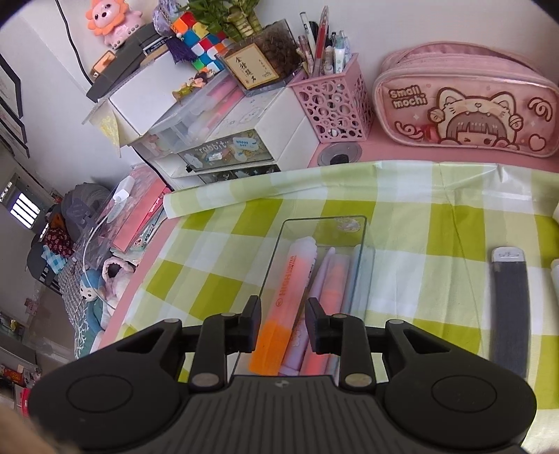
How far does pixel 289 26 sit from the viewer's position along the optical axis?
0.836ft

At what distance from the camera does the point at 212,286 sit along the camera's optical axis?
0.285 m

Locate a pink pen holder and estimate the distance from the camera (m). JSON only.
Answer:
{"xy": [332, 104], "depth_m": 0.287}

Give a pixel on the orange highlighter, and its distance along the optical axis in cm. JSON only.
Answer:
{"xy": [279, 324], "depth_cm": 18.3}

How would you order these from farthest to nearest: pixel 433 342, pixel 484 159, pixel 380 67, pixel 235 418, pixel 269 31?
pixel 380 67
pixel 269 31
pixel 484 159
pixel 433 342
pixel 235 418

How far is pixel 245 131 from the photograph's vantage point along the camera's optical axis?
0.823ft

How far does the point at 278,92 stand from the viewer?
0.276 m

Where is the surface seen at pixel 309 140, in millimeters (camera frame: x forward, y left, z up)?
(326, -38, 135)

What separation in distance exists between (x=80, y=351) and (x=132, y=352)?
35.56 inches

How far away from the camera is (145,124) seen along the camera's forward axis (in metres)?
0.268

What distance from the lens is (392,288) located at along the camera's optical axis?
193 mm

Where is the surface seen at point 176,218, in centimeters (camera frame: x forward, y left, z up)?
(41.0, 17.4, 4.0)

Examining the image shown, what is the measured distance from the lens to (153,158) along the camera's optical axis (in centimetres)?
34.7

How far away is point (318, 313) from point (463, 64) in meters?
0.248

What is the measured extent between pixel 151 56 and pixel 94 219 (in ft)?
1.687

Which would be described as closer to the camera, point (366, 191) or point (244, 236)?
point (366, 191)

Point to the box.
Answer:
[363, 230]

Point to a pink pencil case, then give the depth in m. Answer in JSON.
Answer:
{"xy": [464, 101], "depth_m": 0.174}

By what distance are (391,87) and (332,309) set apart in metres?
0.215

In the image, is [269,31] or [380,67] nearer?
[269,31]

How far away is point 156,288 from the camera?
334 millimetres
